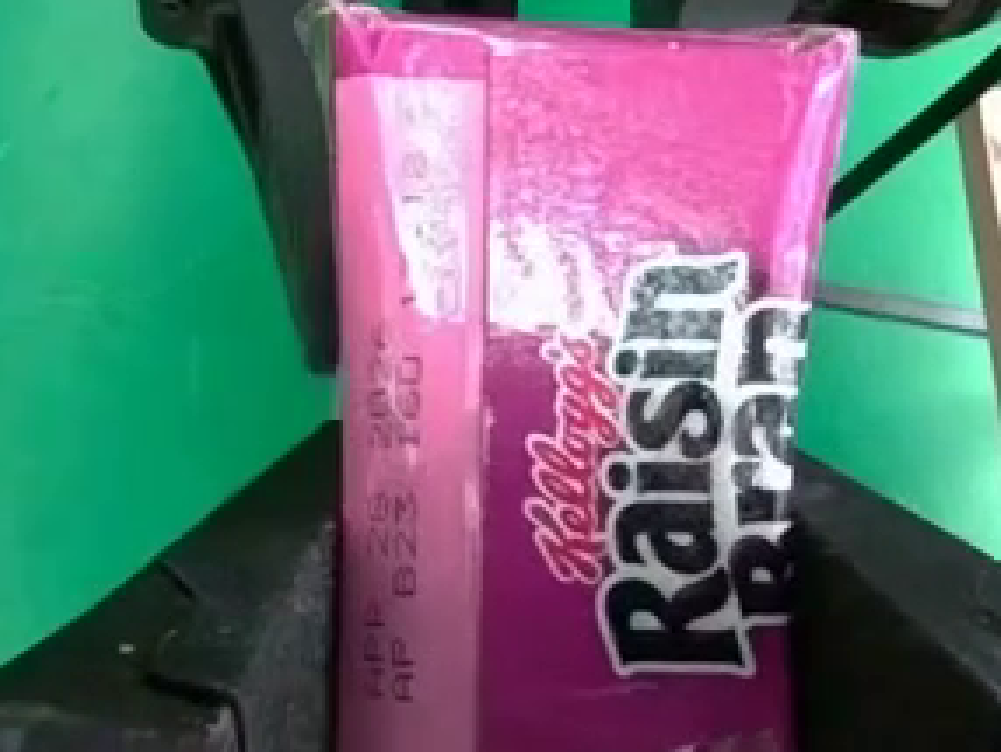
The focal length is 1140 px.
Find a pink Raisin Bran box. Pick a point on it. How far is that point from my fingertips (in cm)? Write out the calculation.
Where the fingertips would meet: pixel (566, 482), depth ≈ 10.9 cm
Pink Raisin Bran box: pixel (582, 169), depth ≈ 8.5 cm
Ahead = object depth - fingertip depth = 8.5 - 10.9 = -2.4 cm
Right of the fingertips ≈ -0.1 cm
Down from the fingertips ≈ -2.7 cm
Total distance = sqrt(ahead^2 + right^2 + down^2) = sqrt((-2.4)^2 + (-0.1)^2 + (-2.7)^2) = 3.6 cm
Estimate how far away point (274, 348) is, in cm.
40.4
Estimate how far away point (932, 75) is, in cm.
55.9
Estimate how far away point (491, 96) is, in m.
0.09
